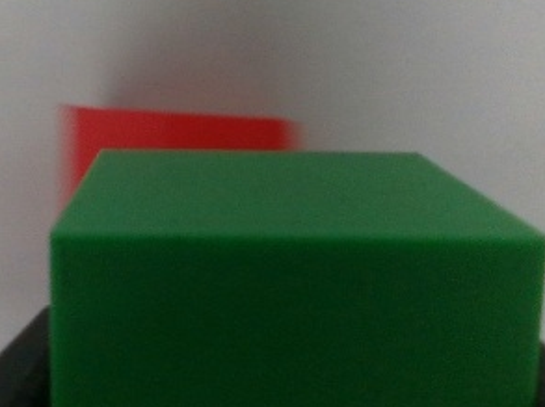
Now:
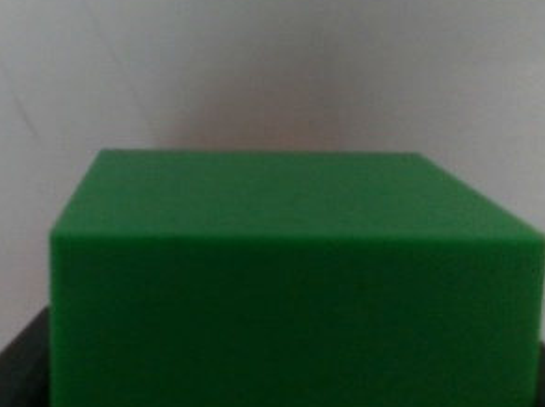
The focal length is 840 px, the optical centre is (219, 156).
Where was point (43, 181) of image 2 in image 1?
[2, 101]
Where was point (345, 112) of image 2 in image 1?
[273, 48]
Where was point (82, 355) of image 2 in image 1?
on the gripper
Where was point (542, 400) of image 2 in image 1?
on the gripper
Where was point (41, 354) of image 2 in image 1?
on the gripper
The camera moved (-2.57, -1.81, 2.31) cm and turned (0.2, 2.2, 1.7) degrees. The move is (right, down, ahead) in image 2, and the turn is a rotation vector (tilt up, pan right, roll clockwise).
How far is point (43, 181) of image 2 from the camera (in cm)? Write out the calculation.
In image 1: (2, 101)
Lens distortion: small
Corrected for the turn = (2, 101) rotated by (-0.2, -2.2, -1.7) degrees = (-34, 110)
Disparity in x = -34 - 43 = -77 px
Pixels from centre = -34 - 219 = -253 px
Depth = (focal length · move right - pixels from centre · move ahead) / disparity = (840 · (-2.57) - (-253) · 2.31) / (-77) = (-2158.8 - (-584.43)) / (-77) = -1574.37 / (-77) = 20.4 cm
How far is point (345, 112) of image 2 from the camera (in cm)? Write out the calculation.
In image 1: (273, 48)
Lens distortion: small
Corrected for the turn = (273, 48) rotated by (-0.2, -2.2, -1.7) degrees = (237, 50)
Disparity in x = 237 - 345 = -108 px
Pixels from centre = 237 - 219 = 18 px
Depth = (focal length · move right - pixels from centre · move ahead) / disparity = (840 · (-2.57) - 18 · 2.31) / (-108) = (-2158.8 - 41.58) / (-108) = -2200.38 / (-108) = 20.4 cm
